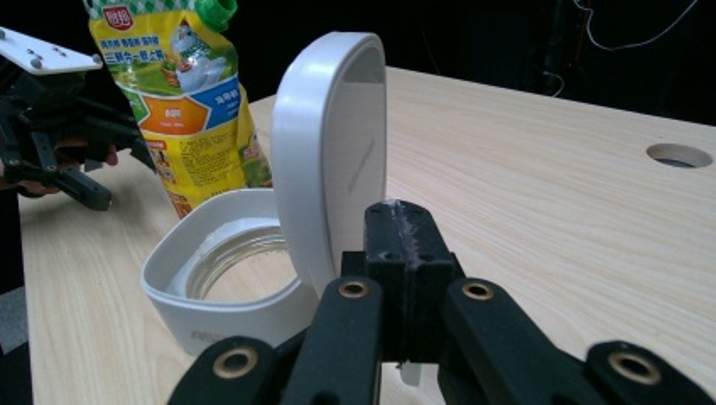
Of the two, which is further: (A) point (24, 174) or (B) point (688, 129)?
(B) point (688, 129)

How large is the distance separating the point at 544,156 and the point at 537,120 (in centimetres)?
8.8

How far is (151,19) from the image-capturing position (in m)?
0.242

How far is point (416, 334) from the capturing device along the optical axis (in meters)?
0.079

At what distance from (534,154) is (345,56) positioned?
342 mm

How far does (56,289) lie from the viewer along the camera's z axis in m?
0.301

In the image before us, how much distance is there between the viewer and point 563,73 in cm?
157.6

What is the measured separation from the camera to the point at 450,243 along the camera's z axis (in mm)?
289

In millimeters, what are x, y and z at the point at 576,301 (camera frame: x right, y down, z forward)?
(140, 63, 233)

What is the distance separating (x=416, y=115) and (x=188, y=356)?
0.393 m

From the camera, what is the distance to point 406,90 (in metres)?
0.589

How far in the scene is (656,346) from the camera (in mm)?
203

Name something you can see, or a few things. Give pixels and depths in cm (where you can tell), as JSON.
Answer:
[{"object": "raised lid", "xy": [338, 152]}, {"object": "pouch", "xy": [181, 93], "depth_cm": 25.9}]

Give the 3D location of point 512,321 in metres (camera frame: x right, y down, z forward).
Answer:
(0.026, 0.020, 0.061)

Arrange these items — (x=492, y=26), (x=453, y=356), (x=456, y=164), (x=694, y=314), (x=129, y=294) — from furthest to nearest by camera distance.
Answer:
1. (x=492, y=26)
2. (x=456, y=164)
3. (x=129, y=294)
4. (x=694, y=314)
5. (x=453, y=356)

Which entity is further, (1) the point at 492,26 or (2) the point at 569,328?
(1) the point at 492,26

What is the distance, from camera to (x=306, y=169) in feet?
0.300

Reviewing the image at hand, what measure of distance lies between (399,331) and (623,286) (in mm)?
230
